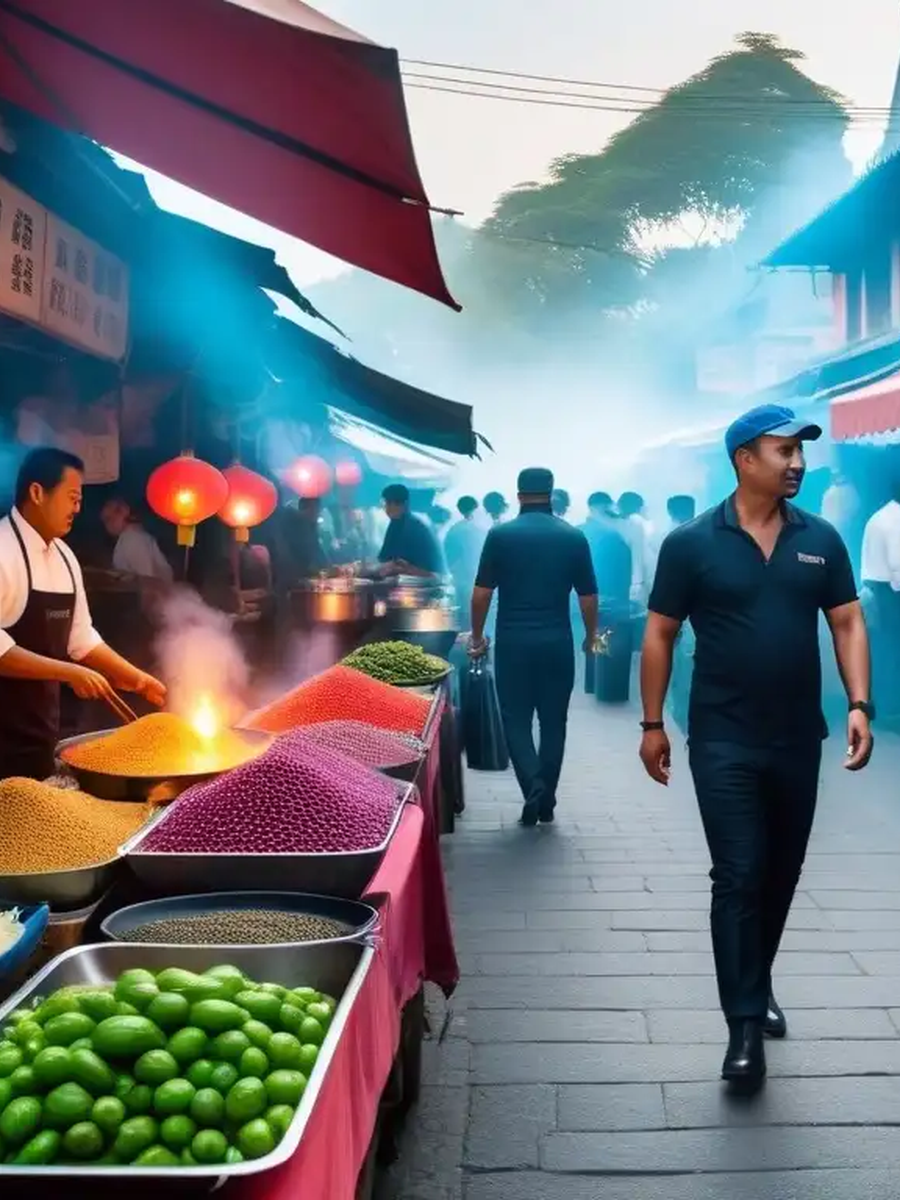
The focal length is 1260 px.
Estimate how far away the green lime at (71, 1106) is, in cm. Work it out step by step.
Edge pixels: (43, 1105), (92, 1105)
True span ≈ 7.4 cm
Span in pixels = 92 - 43 = 49 px
Depth = focal length × true span / span in pixels = 1260 × 7.4 / 49 = 190.3 cm
